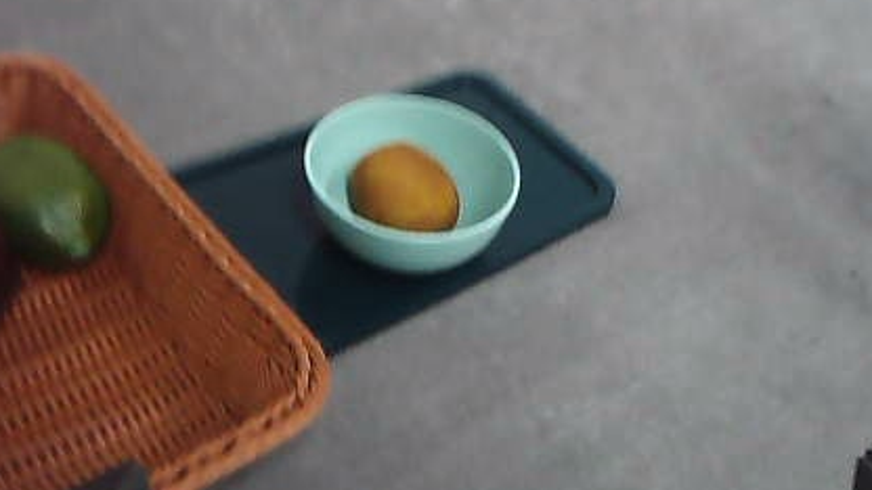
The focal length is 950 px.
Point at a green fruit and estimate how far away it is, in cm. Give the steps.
Position in the image: (36, 189)
Opposite edges: (1, 143), (91, 259)
Size in pixels = √((91 − 1)² + (259 − 143)²) = 147 px
True size ≈ 7.4 cm
Distance = focal length × true size ÷ size in pixels = 950 × 7.4 ÷ 147 = 47.8 cm
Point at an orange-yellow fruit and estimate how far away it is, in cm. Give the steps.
Position in the image: (403, 189)
Opposite edges: (349, 187), (455, 187)
Size in pixels = 455 − 349 = 106 px
True size ≈ 6.1 cm
Distance = focal length × true size ÷ size in pixels = 950 × 6.1 ÷ 106 = 54.7 cm
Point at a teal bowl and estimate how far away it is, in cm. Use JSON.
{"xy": [478, 158], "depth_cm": 57.0}
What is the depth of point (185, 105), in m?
0.62
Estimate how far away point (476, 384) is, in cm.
50.5
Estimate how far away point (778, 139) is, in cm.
71.0
